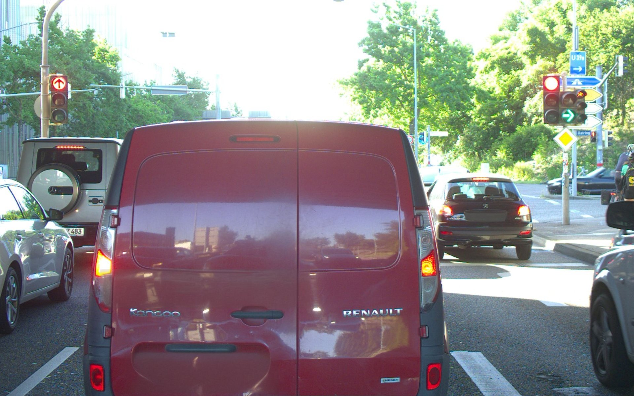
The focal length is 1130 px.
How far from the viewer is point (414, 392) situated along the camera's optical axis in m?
5.10

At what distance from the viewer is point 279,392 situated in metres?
5.07

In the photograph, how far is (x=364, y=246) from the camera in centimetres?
510

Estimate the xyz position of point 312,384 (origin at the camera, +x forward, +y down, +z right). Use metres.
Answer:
(5.05, 0.84, -0.01)

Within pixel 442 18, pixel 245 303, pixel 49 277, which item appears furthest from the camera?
pixel 442 18

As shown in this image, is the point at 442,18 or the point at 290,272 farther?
the point at 442,18

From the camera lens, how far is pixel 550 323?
11417 mm

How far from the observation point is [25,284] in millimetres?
10518

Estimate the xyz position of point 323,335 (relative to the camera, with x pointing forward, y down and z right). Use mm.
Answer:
(5072, 628, 39)

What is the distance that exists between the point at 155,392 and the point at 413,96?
227 ft

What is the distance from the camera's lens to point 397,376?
513 centimetres

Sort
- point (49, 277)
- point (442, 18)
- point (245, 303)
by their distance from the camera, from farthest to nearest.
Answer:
point (442, 18) → point (49, 277) → point (245, 303)

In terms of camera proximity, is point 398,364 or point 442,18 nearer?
point 398,364

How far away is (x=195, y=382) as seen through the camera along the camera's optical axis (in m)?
5.12

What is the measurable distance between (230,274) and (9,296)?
5433 mm

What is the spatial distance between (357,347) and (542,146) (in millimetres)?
74546

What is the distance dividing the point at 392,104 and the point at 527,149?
1044 cm

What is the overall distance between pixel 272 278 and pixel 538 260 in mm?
13770

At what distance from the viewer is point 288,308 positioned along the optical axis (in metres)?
5.07

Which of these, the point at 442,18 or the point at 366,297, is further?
the point at 442,18

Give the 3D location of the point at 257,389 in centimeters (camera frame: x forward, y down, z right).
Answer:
(501, 86, -26)

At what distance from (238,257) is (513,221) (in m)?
13.3

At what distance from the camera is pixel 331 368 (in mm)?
5060
